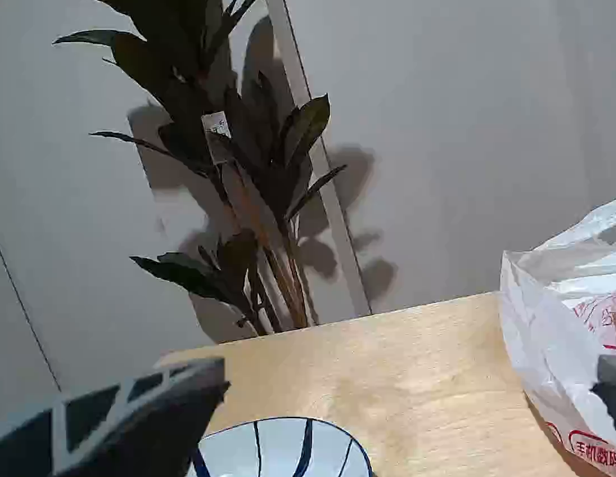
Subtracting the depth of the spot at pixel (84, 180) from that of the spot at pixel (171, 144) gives -0.43 m.
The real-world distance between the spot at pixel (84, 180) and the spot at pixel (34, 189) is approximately 0.21 m.
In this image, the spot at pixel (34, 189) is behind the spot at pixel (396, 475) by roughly 1.61 m.
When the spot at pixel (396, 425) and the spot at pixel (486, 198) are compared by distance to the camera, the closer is the spot at pixel (396, 425).
